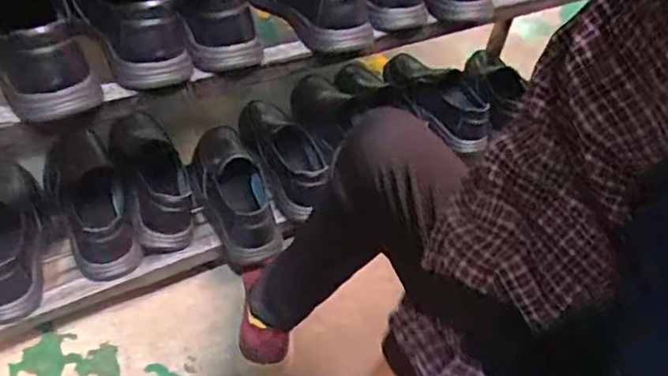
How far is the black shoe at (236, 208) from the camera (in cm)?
93.4
